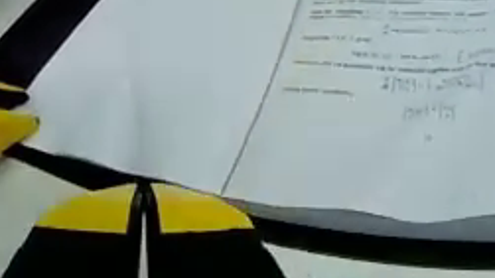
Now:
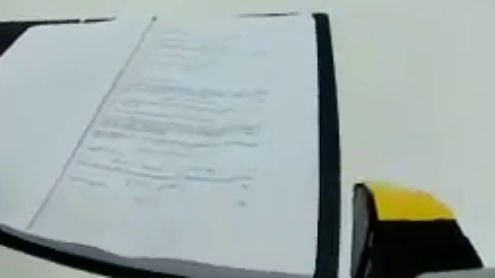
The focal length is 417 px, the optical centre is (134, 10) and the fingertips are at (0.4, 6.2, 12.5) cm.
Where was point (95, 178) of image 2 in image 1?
[331, 84]
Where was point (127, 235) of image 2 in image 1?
[410, 180]
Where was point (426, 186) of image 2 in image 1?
out of view
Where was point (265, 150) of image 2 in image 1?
out of view
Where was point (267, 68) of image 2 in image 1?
out of view
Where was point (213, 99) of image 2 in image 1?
out of view
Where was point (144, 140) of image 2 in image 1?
[392, 16]
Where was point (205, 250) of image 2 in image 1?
out of view
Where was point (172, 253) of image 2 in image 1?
out of view
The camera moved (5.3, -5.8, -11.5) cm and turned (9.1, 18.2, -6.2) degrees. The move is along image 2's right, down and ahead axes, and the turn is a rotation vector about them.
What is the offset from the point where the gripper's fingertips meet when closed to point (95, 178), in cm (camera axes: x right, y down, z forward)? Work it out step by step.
Match in image 1: (331, 84)
Lens distortion: too large to triangulate
Depth by eye ≈ 28.5 cm
Right of the camera ≈ -2.8 cm
Down from the camera ≈ 12.2 cm
From the fingertips = (right, down, depth) − fingertips = (-2.8, 12.2, 28.5) − (0.4, 6.2, 12.5) = (-3.2, 6.0, 16.0) cm
Is that point where the fingertips would close? no
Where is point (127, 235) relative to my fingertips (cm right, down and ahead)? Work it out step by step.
Match in image 1: (410, 180)
Lens distortion: too large to triangulate
Depth by eye ≈ 23.4 cm
Right of the camera ≈ -0.5 cm
Down from the camera ≈ 14.1 cm
From the fingertips = (right, down, depth) − fingertips = (-0.5, 14.1, 23.4) − (0.4, 6.2, 12.5) = (-0.9, 7.9, 10.9) cm
Is that point where the fingertips would close? no
